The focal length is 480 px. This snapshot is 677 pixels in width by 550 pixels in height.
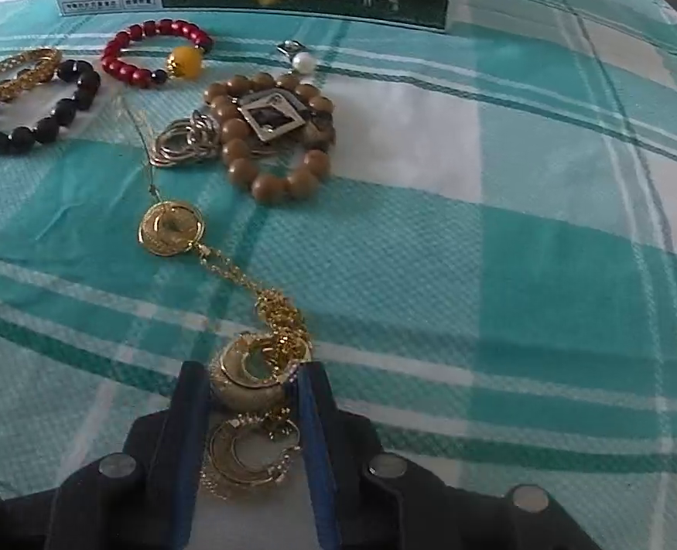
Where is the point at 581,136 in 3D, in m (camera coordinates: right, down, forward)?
(0.127, -0.067, 0.214)

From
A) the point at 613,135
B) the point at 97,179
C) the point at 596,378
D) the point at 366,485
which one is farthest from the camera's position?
the point at 613,135

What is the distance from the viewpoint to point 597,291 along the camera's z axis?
15.9 centimetres

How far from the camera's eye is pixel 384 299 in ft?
0.489

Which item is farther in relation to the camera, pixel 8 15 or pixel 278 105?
pixel 8 15

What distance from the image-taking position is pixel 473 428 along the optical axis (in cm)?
12.7

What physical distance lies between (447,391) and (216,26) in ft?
0.781

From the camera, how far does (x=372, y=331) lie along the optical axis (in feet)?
0.467

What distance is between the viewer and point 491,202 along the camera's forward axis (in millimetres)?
179

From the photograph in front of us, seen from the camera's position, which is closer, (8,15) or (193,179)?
(193,179)

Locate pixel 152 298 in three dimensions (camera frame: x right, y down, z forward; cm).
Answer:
(-5.8, 0.8, 14.1)

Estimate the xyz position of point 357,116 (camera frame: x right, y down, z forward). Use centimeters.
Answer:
(1.0, -7.0, 20.3)

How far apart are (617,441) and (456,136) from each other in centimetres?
14.0

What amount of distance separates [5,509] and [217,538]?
58 mm

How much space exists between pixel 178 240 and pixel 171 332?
0.111ft

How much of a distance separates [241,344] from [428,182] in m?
0.099

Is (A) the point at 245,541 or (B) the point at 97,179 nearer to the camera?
(A) the point at 245,541

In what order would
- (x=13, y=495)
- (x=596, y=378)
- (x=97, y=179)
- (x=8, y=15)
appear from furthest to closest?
(x=8, y=15), (x=97, y=179), (x=596, y=378), (x=13, y=495)

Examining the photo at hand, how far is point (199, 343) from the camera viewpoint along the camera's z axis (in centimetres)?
13.4

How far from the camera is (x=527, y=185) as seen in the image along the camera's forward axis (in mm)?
188

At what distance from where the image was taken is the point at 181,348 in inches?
5.21

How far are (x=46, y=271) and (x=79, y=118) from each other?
0.091 m

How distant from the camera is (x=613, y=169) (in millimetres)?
202
